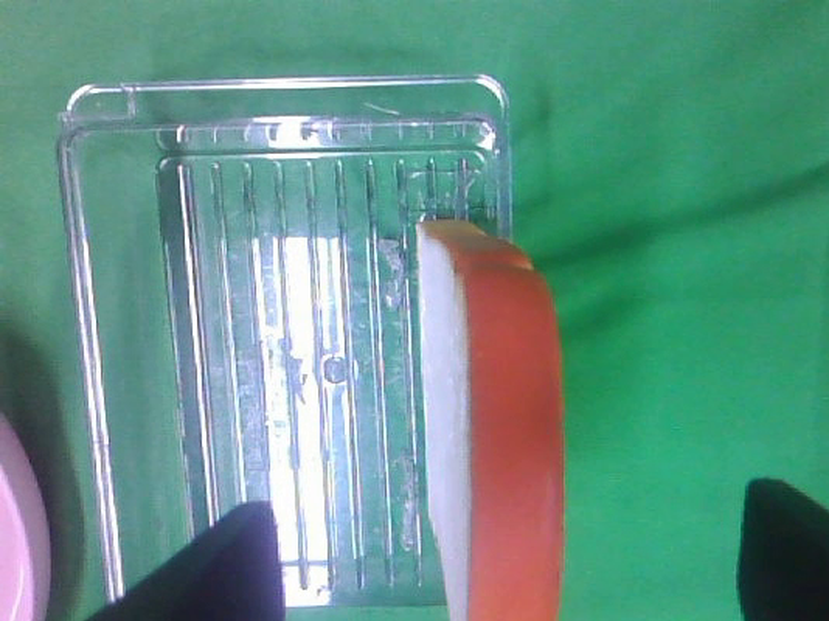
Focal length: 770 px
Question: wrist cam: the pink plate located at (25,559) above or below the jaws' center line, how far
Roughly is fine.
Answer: Down: 10 cm.

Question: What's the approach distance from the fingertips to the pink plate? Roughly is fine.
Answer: ~13 cm.

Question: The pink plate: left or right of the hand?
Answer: Left.

